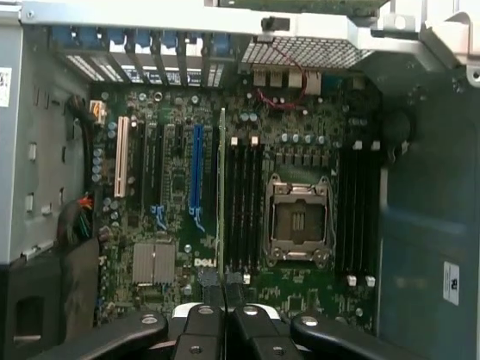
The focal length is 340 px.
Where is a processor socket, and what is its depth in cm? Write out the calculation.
Pixel: (296, 222)
Edge pixels: (296, 260), (300, 183)
Span in the image = sqrt((300 - 296)**2 + (260 - 183)**2) = 77 px
Physical span ~ 8.4 cm
Depth = focal length * physical span / span in the image = 340 * 8.4 / 77 = 37.1 cm
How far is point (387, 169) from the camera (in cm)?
37.3
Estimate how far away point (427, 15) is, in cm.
41.0
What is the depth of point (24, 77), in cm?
23.7
